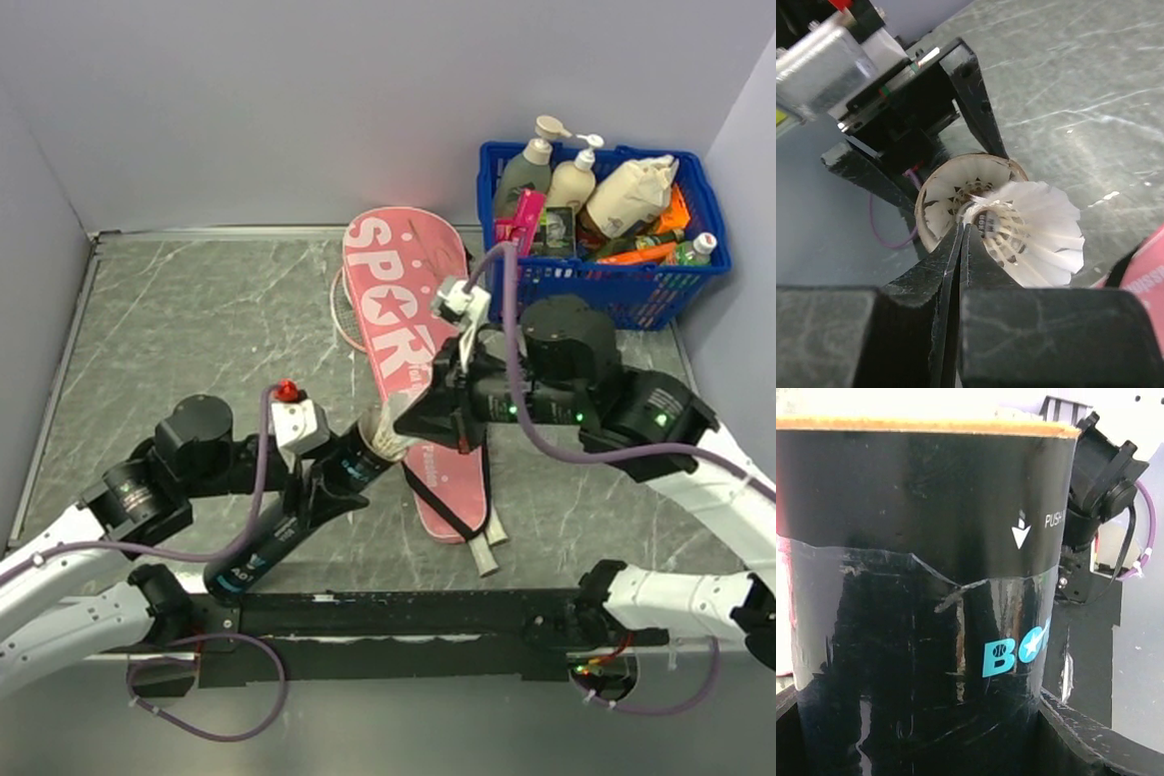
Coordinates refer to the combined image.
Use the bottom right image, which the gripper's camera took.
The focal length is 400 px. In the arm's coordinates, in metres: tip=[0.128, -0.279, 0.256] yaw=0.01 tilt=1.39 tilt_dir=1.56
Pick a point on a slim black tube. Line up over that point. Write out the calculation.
Slim black tube: at (921, 643)
Spot straight below the gripper: (923, 682)
Error right in the image: about -0.005 m
Error up in the image: about -0.022 m, ignoring height (the point only appears above the landing spot because of the viewpoint)
Image right, in the arm's axes = (cos(yaw), sin(yaw)) = (cos(0.01), sin(0.01)) = (1.000, 0.010)
Image up, in the arm's axes = (-sin(yaw), cos(yaw)) = (-0.010, 1.000)
Move = error right * image right + error up * image up = -0.005 * (1.000, 0.010) + (-0.022) * (-0.010, 1.000) = (-0.005, -0.022) m
Goal = tip + move = (0.128, -0.279) + (-0.005, -0.022) = (0.123, -0.301) m
Distance to move = sqrt((-0.005)^2 + (-0.022)^2) = 0.023 m
Lined up already (within 0.02 m)? 0.023 >= 0.02, so no
